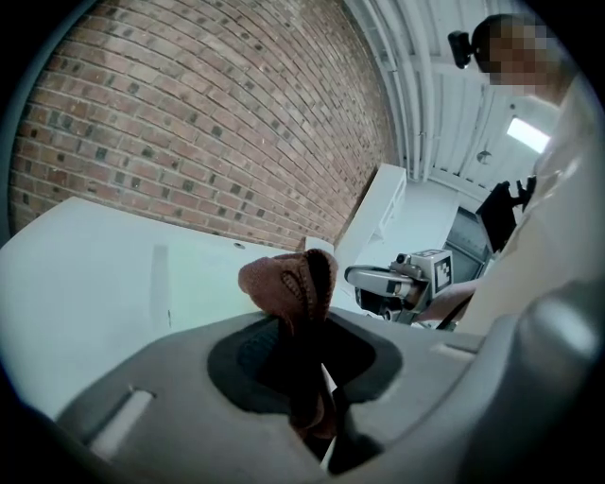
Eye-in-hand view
**At which pixel can you see the cloth, and how far away, in m? Answer 'missing' if you can't see it.**
(288, 285), 0.090 meters

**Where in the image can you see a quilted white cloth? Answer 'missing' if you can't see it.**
missing

